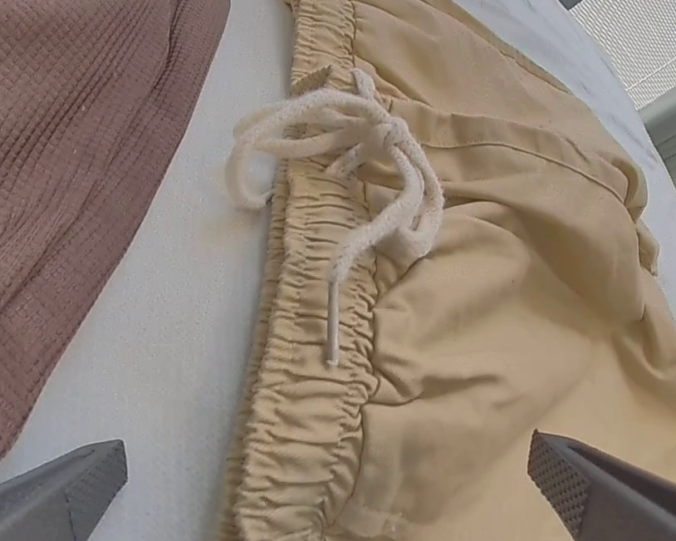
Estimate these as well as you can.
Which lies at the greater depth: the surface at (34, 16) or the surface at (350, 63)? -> The surface at (350, 63)
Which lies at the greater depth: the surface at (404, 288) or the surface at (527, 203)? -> The surface at (527, 203)
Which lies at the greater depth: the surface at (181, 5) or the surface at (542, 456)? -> The surface at (181, 5)
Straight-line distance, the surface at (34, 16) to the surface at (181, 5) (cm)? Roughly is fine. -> 7cm
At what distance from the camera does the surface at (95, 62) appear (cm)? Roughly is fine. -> 11cm
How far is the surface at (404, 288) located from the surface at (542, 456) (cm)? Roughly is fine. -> 6cm
